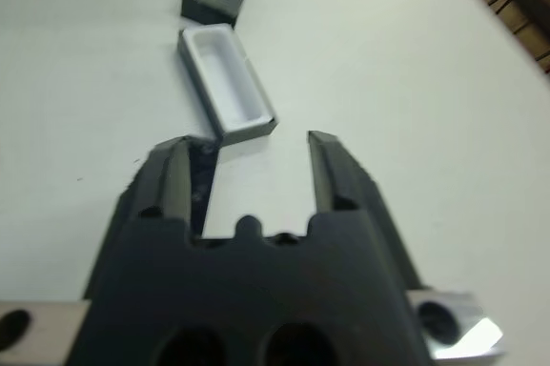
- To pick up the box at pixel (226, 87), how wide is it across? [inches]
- Somewhere near 2.0 inches.
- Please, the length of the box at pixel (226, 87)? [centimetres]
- close to 10.7 centimetres
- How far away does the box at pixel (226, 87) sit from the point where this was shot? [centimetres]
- Around 24.6 centimetres.
